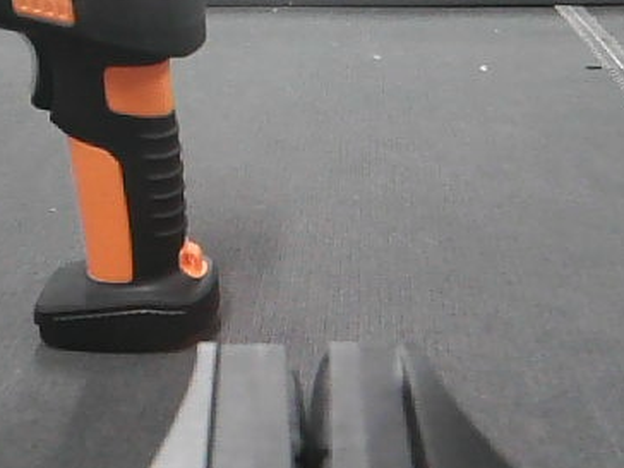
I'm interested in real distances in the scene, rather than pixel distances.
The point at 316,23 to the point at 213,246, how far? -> Approximately 45.7 cm.
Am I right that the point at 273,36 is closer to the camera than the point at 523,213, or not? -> Nope.
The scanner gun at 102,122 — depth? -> Approximately 31.4 cm.
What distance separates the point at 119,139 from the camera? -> Approximately 31.9 cm.
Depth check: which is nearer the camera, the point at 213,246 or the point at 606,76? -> The point at 213,246.
